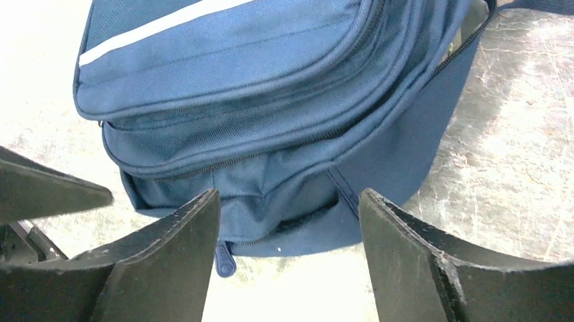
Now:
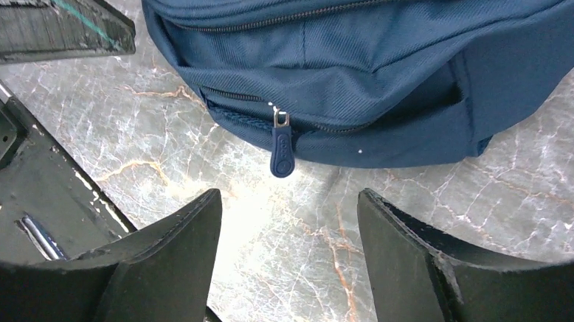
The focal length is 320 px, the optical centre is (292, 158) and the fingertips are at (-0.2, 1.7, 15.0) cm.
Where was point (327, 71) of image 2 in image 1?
[232, 202]
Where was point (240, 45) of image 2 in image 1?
[178, 186]
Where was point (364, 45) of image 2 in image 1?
[254, 179]
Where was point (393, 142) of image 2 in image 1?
[301, 239]
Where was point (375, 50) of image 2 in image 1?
[263, 181]
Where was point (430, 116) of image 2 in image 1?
[319, 217]
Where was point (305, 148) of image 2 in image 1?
[240, 252]
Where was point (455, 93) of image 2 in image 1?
[336, 196]
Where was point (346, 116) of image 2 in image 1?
[248, 234]
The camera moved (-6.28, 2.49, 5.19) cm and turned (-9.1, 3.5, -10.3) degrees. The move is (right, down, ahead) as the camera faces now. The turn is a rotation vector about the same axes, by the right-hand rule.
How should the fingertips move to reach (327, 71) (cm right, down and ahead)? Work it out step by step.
Match in image 1: (232, 202)
Lens distortion: small
Corrected for the turn = (232, 202) rotated by (9.1, -3.5, 10.3) degrees = (210, 138)
Parallax in x = 210 - 327 = -117 px
Pixels from centre = 210 - 292 = -82 px
Depth = (focal length * move right - pixels from centre * move ahead) / parallax = (320 * (-6.28) - (-82) * 5.19) / (-117) = (-2009.6 - (-425.58)) / (-117) = -1584.02 / (-117) = 13.5 cm
Right of the camera = (x - centre x) * depth / focal length = (327 - 292) * 13.5 / 320 = 1.5 cm
Down from the camera = (y - centre y) * depth / focal length = (71 - 158) * 13.5 / 320 = -3.7 cm
From the fingertips = (right, down, depth) - fingertips = (1.5, -3.7, 13.5) - (-0.2, 1.7, 15.0) = (1.7, -5.4, -1.5) cm
Between the fingers? no
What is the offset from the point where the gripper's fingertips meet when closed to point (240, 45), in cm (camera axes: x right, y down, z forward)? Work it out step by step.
Match in image 1: (178, 186)
Lens distortion: small
Corrected for the turn = (178, 186) rotated by (9.1, -3.5, 10.3) degrees = (156, 112)
Parallax in x = 156 - 240 = -84 px
Pixels from centre = 156 - 292 = -136 px
Depth = (focal length * move right - pixels from centre * move ahead) / parallax = (320 * (-6.28) - (-136) * 5.19) / (-84) = (-2009.6 - (-705.84)) / (-84) = -1303.76 / (-84) = 15.5 cm
Right of the camera = (x - centre x) * depth / focal length = (240 - 292) * 15.5 / 320 = -2.5 cm
Down from the camera = (y - centre y) * depth / focal length = (45 - 158) * 15.5 / 320 = -5.5 cm
From the fingertips = (right, down, depth) - fingertips = (-2.5, -5.5, 15.5) - (-0.2, 1.7, 15.0) = (-2.3, -7.2, 0.5) cm
Between the fingers? no
